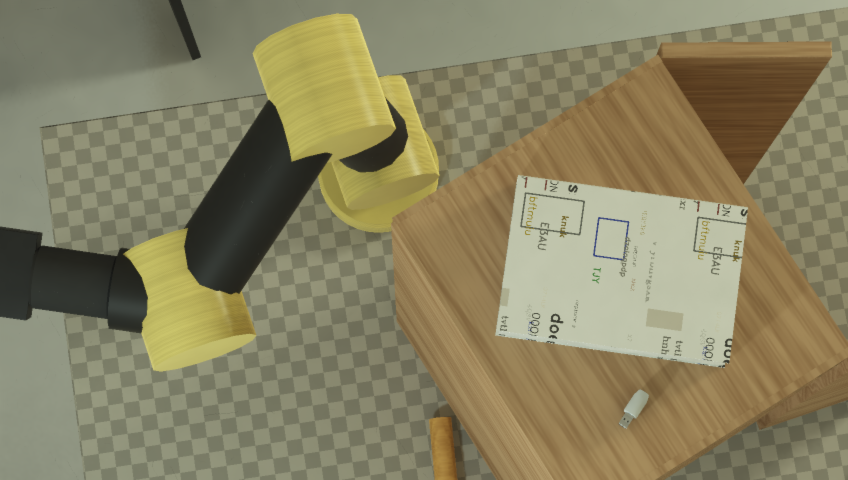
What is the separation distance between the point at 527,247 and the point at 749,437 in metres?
0.695

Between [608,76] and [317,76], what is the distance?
0.608 meters

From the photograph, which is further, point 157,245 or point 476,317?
point 157,245

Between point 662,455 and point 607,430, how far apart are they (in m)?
0.051

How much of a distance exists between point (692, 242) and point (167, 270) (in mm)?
521

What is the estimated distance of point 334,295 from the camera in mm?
2601

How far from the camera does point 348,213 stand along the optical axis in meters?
2.582

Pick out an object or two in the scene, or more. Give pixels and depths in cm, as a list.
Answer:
- book [622,271]: 196.9 cm

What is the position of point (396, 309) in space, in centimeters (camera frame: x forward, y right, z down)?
(250.0, -3.0, 7.5)

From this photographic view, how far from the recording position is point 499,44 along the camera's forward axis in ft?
11.352

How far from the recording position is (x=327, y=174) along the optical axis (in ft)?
8.497

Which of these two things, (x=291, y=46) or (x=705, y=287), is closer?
(x=705, y=287)

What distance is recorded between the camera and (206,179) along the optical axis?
262.4 centimetres

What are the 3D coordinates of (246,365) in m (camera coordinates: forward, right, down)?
(2.586, -0.199, 0.141)

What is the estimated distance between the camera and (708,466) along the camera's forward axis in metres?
2.568

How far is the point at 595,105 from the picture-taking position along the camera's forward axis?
2027 mm

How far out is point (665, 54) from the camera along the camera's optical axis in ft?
6.678

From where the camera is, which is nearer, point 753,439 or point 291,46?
point 291,46
